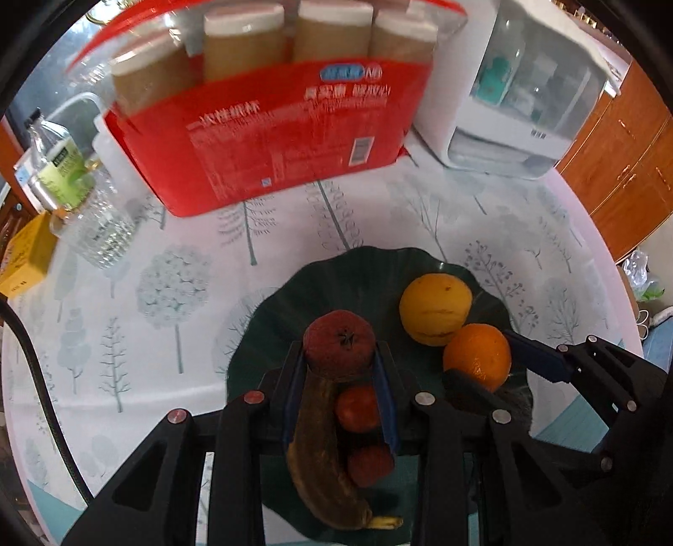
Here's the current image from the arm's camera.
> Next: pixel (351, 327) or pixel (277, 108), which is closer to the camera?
pixel (351, 327)
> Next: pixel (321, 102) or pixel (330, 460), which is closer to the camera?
pixel (330, 460)
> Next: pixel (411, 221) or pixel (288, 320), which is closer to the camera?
pixel (288, 320)
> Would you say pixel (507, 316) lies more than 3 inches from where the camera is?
yep
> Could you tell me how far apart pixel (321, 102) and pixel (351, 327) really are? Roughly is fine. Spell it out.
seven inches
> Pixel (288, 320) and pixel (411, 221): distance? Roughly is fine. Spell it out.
six inches
